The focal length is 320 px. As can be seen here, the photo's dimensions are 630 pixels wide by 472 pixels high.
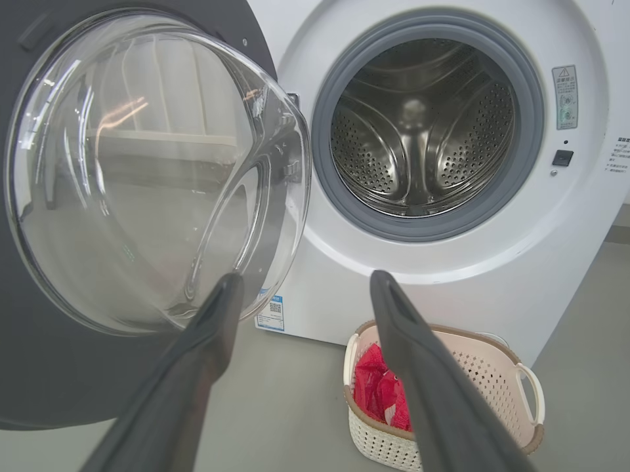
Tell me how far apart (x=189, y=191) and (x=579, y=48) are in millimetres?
509

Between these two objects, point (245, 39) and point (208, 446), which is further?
point (208, 446)

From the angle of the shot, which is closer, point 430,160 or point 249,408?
point 249,408

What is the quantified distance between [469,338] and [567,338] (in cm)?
40.0

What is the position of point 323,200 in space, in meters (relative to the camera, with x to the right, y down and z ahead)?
(0.017, -0.063, 0.589)

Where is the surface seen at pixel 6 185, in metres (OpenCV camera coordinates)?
(-0.192, -0.032, 0.189)

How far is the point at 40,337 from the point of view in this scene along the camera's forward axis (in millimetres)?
219

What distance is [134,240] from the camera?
0.884 ft

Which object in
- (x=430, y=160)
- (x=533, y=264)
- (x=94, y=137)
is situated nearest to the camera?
(x=94, y=137)

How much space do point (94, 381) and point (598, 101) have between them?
66.7 centimetres

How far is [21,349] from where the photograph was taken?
208mm

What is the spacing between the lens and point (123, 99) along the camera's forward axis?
0.24 m

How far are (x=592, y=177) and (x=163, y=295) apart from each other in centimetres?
58.4

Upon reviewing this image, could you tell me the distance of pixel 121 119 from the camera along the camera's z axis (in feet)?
0.80

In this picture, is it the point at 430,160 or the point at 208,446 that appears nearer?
the point at 208,446

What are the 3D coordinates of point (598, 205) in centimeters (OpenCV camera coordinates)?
(41.9, -4.5, 46.9)

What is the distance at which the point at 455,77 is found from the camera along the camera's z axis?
0.75 m

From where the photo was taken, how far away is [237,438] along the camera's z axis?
0.56m

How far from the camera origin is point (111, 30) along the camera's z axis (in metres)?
0.23

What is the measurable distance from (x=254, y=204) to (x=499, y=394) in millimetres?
559

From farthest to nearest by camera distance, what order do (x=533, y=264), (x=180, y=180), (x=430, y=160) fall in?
1. (x=430, y=160)
2. (x=533, y=264)
3. (x=180, y=180)

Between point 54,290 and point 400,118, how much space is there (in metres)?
0.82

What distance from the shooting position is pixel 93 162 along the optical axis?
229mm
